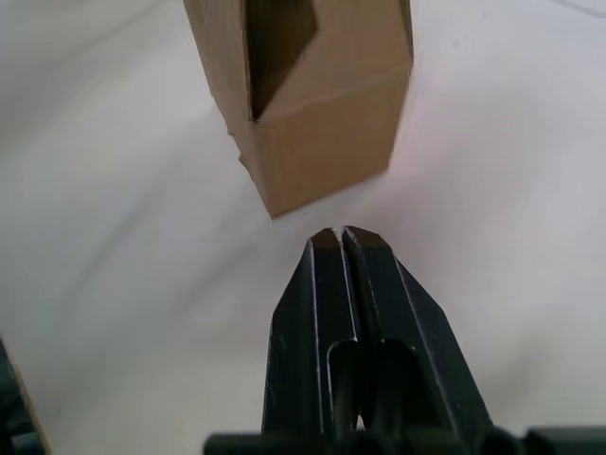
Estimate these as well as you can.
The depth of the spot at pixel (417,311) is 2.6 inches.
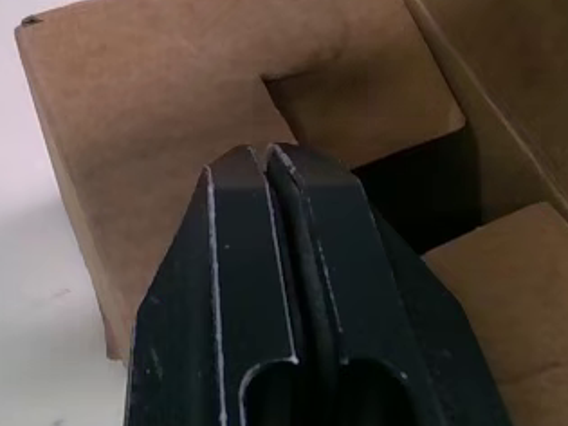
The depth of the spot at pixel (74,13) is 4.4 inches.
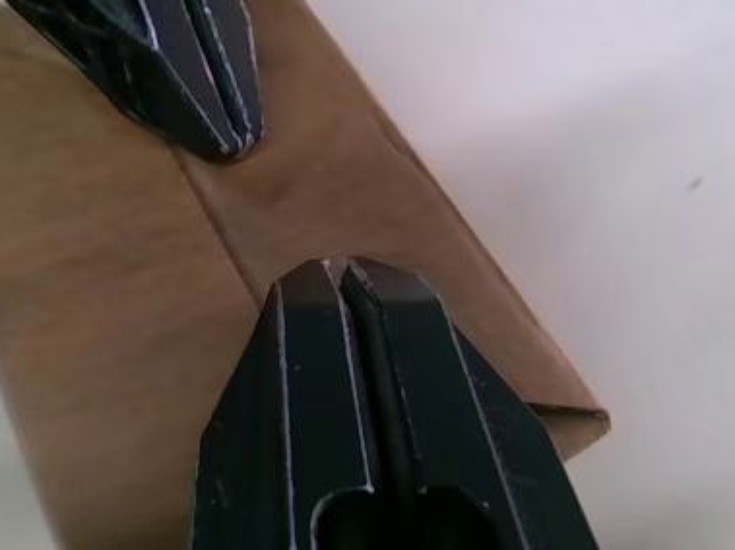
The depth of the spot at pixel (264,12) is 5.2 inches.
